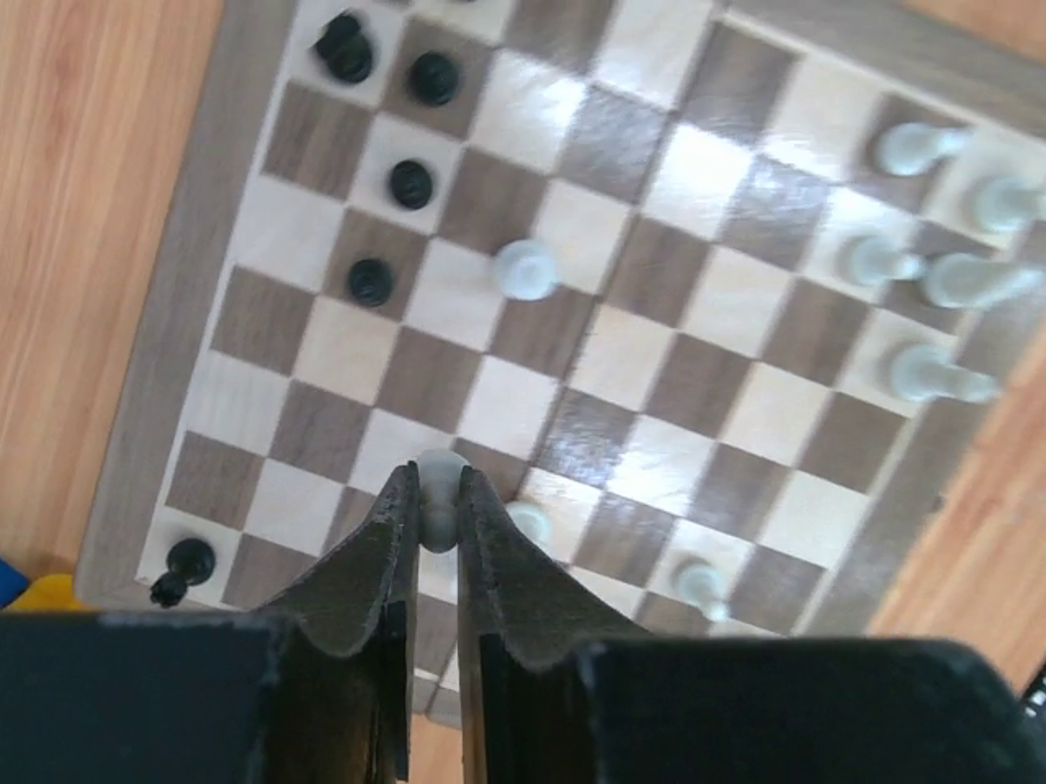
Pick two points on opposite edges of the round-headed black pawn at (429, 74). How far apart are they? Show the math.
Actual size ≈ 1.6 cm
Endpoints: (415, 60), (452, 97)
Size in pixels = √((452 − 415)² + (97 − 60)²) = 52 px
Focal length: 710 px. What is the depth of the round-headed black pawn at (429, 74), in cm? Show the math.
Distance from the camera = focal length × actual size / size in pixels = 710 × 1.6 / 52 = 21.8 cm
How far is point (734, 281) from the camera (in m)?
0.233
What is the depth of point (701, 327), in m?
0.237
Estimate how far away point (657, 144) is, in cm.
22.3
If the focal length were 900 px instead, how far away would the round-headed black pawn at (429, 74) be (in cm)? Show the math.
Distance from the camera = focal length × actual size / size in pixels = 900 × 1.6 / 52 = 27.7 cm
